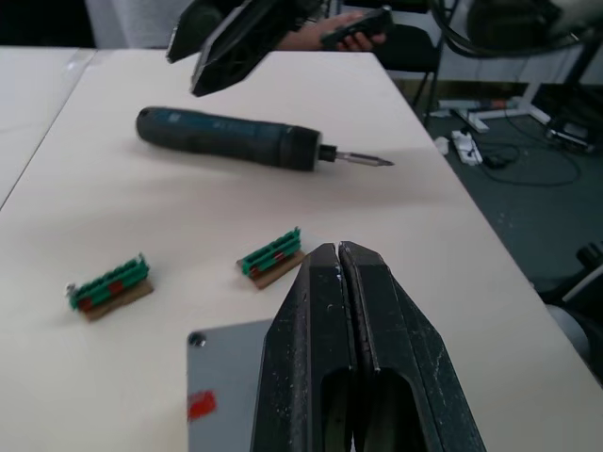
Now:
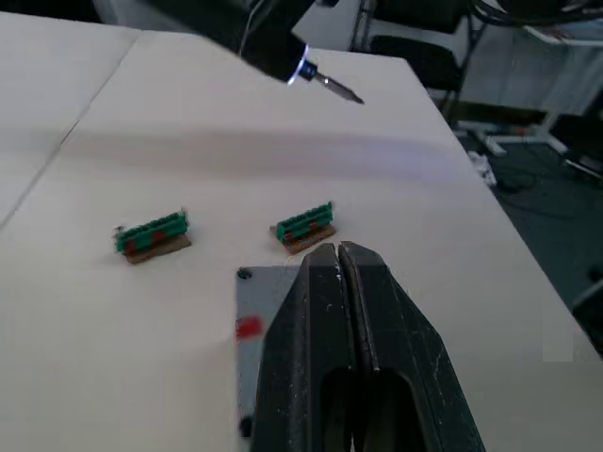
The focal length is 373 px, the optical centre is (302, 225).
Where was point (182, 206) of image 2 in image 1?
[140, 252]
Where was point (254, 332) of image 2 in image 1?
[207, 411]
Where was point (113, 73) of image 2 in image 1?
[65, 103]
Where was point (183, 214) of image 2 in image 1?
[141, 259]
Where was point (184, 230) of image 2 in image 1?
[144, 275]
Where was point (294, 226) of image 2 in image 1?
[259, 260]
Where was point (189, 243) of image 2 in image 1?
[151, 289]
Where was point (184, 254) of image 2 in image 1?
[145, 303]
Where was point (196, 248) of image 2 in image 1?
[158, 293]
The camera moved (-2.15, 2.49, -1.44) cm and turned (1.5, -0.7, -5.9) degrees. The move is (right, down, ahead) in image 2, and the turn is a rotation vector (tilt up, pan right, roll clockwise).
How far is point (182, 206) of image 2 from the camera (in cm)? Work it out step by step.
Match in image 1: (140, 252)
Lens distortion: small
Without the rotation = (140, 252) rotated by (-1.5, 0.7, 5.9) degrees = (143, 245)
Disparity in x = 143 - 182 = -39 px
Pixels from centre = 143 - 302 = -159 px
Depth = (focal length * move right - pixels from centre * move ahead) / disparity = (373 * (-2.15) - (-159) * (-1.44)) / (-39) = (-801.95 - 228.96) / (-39) = -1030.91 / (-39) = 26.4 cm
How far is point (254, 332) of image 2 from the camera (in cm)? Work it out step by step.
Match in image 1: (207, 411)
Lens distortion: small
Without the rotation = (207, 411) rotated by (-1.5, 0.7, 5.9) degrees = (191, 412)
Disparity in y = 412 - 332 = 80 px
Pixels from centre = 412 - 225 = 187 px
Depth = (focal length * move down - pixels from centre * move ahead) / disparity = (373 * 2.49 - 187 * (-1.44)) / 80 = (928.77 - (-269.28)) / 80 = 1198.05 / 80 = 15.0 cm
